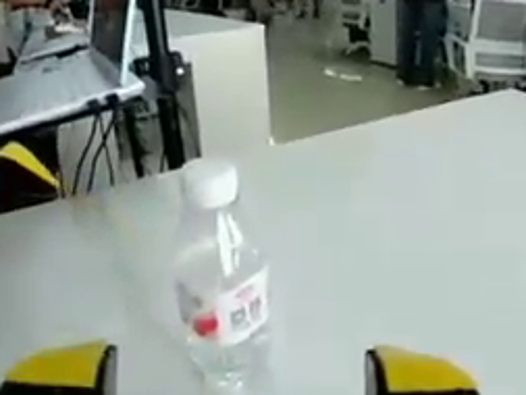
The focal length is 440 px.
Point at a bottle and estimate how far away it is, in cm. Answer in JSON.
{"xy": [219, 262], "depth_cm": 24.5}
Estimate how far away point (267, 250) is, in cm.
45.6
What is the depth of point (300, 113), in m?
3.064
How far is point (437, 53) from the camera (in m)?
3.213
